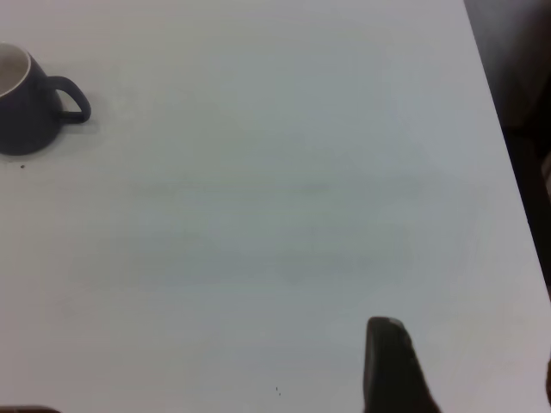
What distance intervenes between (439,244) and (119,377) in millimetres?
317

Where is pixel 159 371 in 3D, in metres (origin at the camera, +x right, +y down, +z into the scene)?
(-0.095, 0.137, 0.451)

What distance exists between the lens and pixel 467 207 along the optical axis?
1.733 feet

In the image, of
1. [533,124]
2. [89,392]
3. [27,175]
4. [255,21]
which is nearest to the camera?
[89,392]

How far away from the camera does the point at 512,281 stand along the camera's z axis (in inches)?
19.31

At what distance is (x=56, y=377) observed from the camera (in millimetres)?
448

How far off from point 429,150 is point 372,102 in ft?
0.278

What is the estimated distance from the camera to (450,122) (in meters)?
0.578

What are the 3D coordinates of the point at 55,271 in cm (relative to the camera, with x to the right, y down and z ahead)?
(-20.1, 5.7, 49.4)

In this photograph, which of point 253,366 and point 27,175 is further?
point 27,175

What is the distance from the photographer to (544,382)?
447mm

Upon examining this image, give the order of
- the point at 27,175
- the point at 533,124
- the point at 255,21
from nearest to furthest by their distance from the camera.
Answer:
the point at 27,175 → the point at 255,21 → the point at 533,124

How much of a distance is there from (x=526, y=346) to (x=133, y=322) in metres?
0.347

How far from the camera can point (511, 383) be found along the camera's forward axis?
0.447 meters

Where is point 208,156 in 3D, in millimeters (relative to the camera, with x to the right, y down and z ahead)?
(-66, -58, 556)

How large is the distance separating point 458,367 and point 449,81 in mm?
326

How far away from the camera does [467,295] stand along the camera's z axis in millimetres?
484

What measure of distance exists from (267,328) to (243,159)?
0.183 metres

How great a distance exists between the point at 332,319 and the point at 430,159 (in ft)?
0.677

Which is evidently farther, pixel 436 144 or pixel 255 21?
pixel 255 21

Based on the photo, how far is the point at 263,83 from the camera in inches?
23.78

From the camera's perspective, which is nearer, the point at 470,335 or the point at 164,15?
the point at 470,335

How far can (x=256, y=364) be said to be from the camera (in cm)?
45.4
